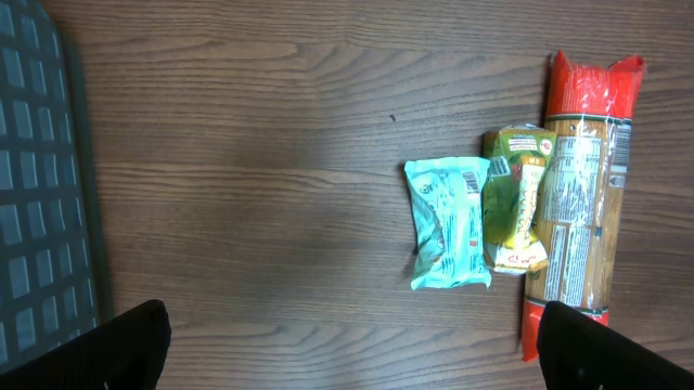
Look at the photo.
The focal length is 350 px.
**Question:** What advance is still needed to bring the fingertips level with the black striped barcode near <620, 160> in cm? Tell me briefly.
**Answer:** About 23.8 centimetres, forward only.

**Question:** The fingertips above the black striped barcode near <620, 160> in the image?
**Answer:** No.

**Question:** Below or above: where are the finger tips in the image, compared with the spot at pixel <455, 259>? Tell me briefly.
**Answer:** In the image, the finger tips are below the spot at pixel <455, 259>.

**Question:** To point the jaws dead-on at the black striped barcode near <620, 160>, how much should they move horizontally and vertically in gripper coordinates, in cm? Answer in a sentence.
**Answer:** You'd move 25.5 centimetres right and 4.2 centimetres down.

